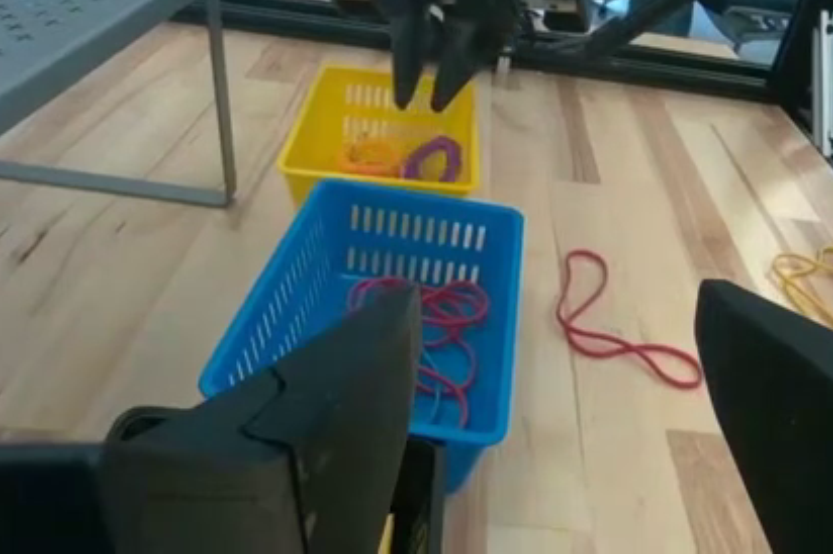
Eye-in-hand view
- lateral gap from the jaws to the blue basket @ [371, 229]: 8.7 cm to the left
- TCP lateral offset to the yellow basket @ [348, 112]: 13.1 cm to the left
- the yellow basket @ [348, 112] forward distance from tips along the approach axis: 38.6 cm
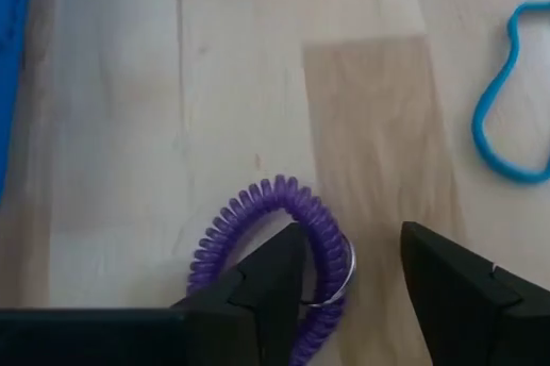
- lateral gap from the jaws to the blue basket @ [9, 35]: 11.3 cm to the left
- TCP lateral offset to the purple coil: 3.0 cm to the left
- the blue basket forward distance from tips along the approach axis: 2.3 cm
